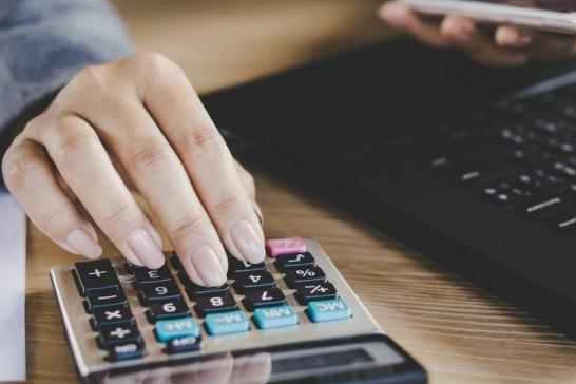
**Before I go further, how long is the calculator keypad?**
Approx. 3.3 inches

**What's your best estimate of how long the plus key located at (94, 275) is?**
Approx. 0.6 inches

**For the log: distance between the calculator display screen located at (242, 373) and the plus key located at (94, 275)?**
Approx. 2.9 inches

